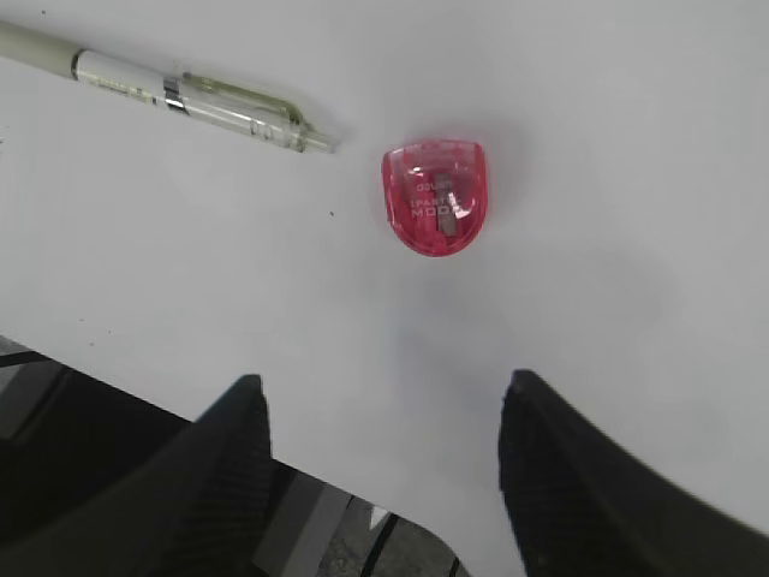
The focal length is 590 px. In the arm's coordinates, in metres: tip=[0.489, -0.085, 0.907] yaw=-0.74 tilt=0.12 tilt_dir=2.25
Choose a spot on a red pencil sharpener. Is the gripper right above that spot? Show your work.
Red pencil sharpener: pixel (436, 197)
Where the gripper would land: (407, 227)
Gap right in the picture: about 0.010 m
Gap up in the picture: about 0.011 m
Picture right, in the arm's axes = (cos(yaw), sin(yaw)) = (cos(-0.74), sin(-0.74)) = (0.738, -0.674)
Picture up, in the arm's axes = (-sin(yaw), cos(yaw)) = (0.674, 0.738)
Move = gap right * picture right + gap up * picture up = 0.010 * (0.738, -0.674) + 0.011 * (0.674, 0.738) = (0.015, 0.001) m
New position = tip + move = (0.489, -0.085) + (0.015, 0.001) = (0.504, -0.084) m
Distance to move = sqrt(0.015^2 + 0.001^2) = 0.015 m
Lined up (within 0.02 m)? 0.015 < 0.02, so yes
